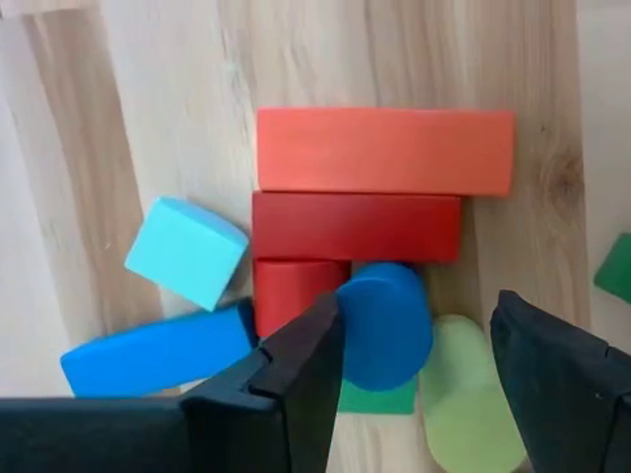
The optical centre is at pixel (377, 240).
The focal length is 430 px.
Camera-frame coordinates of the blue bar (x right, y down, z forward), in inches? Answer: (-3.3, 1.7, 6.4)
